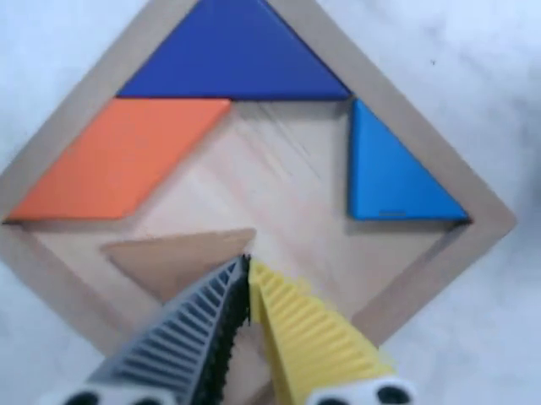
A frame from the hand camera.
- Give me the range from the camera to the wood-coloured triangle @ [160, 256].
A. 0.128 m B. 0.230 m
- A.
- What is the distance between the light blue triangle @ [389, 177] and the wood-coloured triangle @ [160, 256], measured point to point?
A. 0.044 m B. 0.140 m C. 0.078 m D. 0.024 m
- C.
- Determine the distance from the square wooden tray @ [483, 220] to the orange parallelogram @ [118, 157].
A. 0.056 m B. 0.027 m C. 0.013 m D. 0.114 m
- D.
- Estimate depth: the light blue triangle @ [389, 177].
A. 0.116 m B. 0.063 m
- A.
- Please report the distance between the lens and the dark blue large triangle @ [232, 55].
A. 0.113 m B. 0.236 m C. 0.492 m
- A.
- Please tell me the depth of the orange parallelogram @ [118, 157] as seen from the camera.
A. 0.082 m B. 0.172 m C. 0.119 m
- C.
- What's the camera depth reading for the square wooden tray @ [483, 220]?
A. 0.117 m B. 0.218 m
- A.
